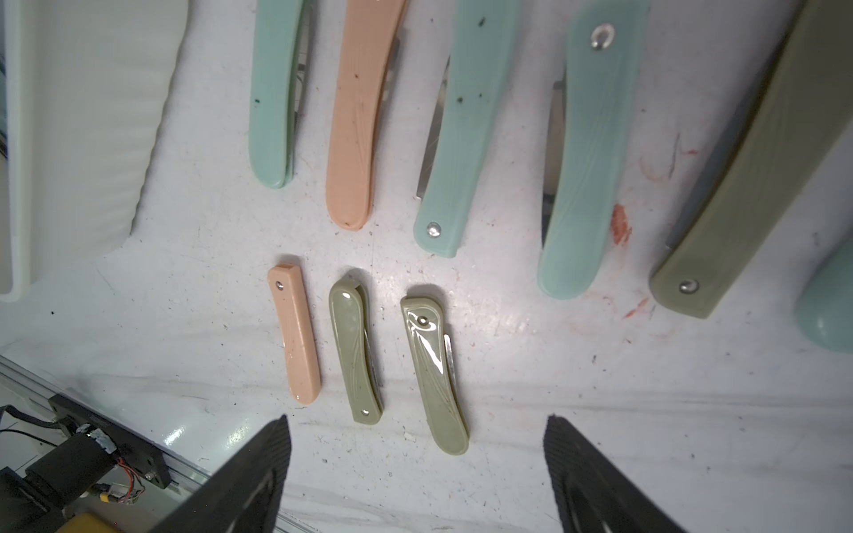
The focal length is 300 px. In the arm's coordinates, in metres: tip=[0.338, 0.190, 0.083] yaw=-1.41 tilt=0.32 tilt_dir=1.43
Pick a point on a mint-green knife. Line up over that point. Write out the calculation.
Mint-green knife: pixel (593, 97)
Going straight down, the gripper lands at: (456, 321)
Error right in the picture ≈ 0.042 m
Error up in the picture ≈ 0.096 m
Picture right, in the arm's axes = (cos(yaw), sin(yaw)) = (cos(-1.41), sin(-1.41)) = (0.160, -0.987)
Picture up, in the arm's axes = (-sin(yaw), cos(yaw)) = (0.987, 0.160)
Move = error right * picture right + error up * picture up = 0.042 * (0.160, -0.987) + 0.096 * (0.987, 0.160) = (0.101, -0.026) m
New position = tip + move = (0.338, 0.190) + (0.101, -0.026) = (0.439, 0.164) m
Distance to move = sqrt(0.101^2 + (-0.026)^2) = 0.104 m
Lined up before moving (within 0.02 m)? 0.104 >= 0.02, so no
